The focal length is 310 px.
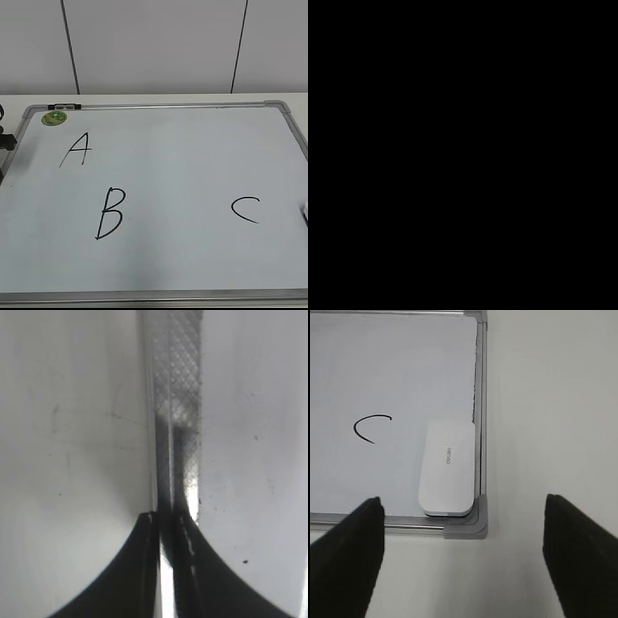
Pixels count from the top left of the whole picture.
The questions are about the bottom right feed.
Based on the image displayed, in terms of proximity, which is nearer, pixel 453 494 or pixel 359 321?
pixel 453 494

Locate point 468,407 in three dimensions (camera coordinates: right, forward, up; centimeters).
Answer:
(0.6, 46.1, 8.3)

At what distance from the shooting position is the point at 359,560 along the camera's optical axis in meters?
0.094

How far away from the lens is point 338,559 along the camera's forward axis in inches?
3.11

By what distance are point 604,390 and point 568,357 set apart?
92 millimetres

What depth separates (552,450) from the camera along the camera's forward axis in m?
0.419

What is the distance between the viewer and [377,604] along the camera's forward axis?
313 mm

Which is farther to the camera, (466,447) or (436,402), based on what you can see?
(436,402)

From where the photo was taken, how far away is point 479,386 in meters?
0.489

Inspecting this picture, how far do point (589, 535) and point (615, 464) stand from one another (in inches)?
13.84

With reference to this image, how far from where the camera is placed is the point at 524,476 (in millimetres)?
395

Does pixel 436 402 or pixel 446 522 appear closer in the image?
pixel 446 522

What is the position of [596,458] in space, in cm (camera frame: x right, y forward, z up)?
(17.3, 41.1, 0.7)

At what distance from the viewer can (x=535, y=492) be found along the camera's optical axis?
38.2 centimetres

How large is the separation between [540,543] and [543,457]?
0.117m

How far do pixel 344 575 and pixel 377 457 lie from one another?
0.340m

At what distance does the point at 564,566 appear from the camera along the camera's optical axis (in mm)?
104
